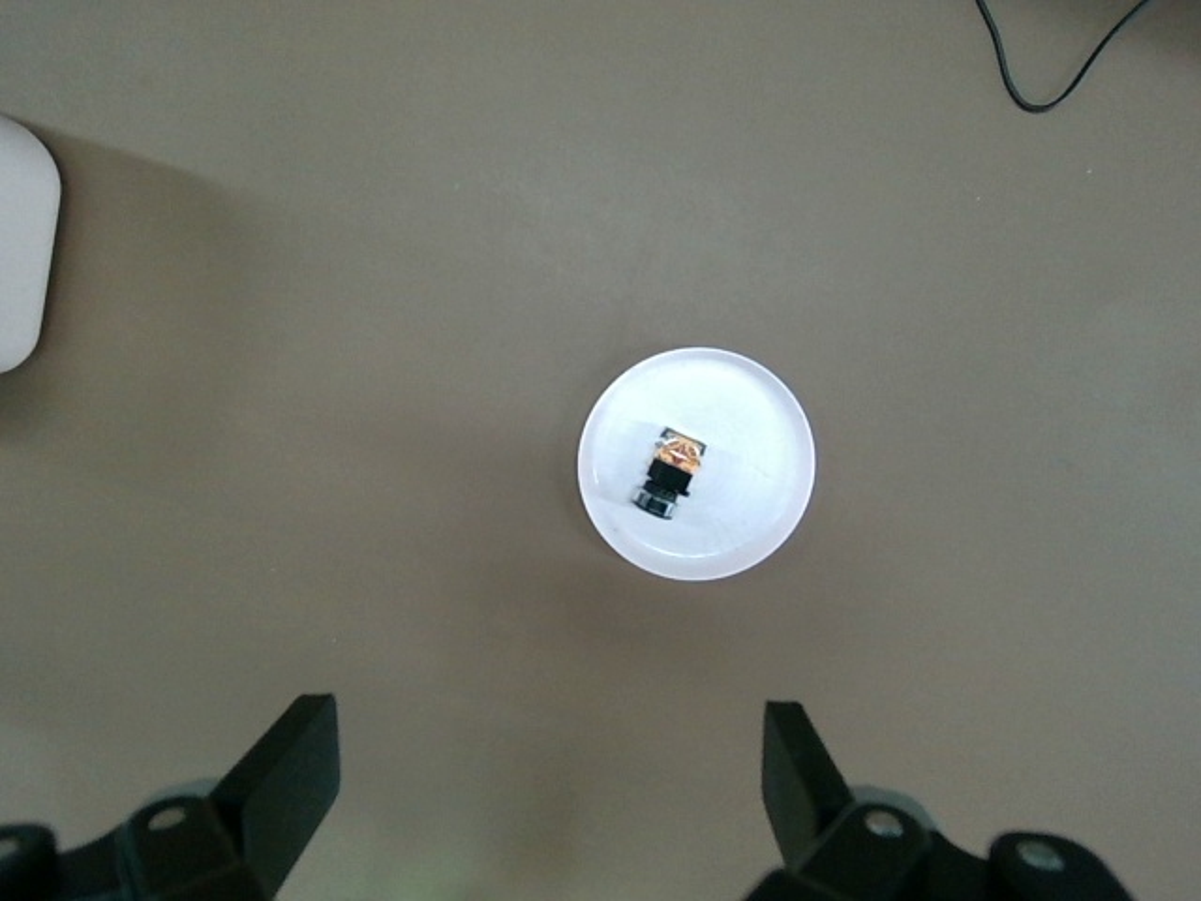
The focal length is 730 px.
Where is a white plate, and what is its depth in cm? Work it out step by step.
Location: (744, 505)
Edges: (578, 463), (815, 463)
Size in pixels = 815 - 578 = 237 px
True size: about 18.5 cm
Distance = focal length * true size / size in pixels = 730 * 18.5 / 237 = 57.0 cm
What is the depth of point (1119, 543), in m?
0.586
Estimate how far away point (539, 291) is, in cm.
56.7
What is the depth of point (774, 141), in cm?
54.4
